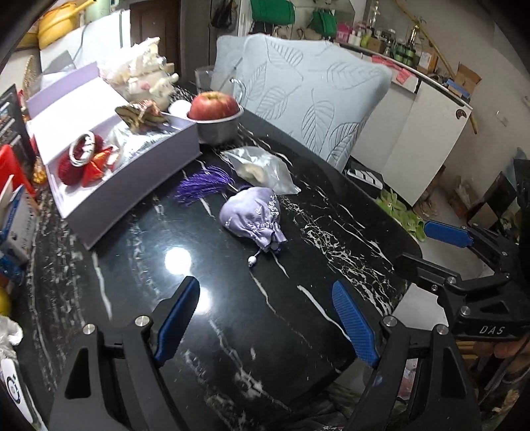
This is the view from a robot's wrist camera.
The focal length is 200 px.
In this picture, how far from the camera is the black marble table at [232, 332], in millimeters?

About 156 millimeters

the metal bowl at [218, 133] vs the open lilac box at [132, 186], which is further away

The metal bowl

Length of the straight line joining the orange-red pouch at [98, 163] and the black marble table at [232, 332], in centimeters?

About 31.4 centimeters

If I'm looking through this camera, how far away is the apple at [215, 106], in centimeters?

About 25.6 centimeters

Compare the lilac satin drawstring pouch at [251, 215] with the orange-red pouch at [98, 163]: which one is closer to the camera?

The lilac satin drawstring pouch

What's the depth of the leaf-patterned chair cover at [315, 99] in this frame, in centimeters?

About 41.2 centimeters

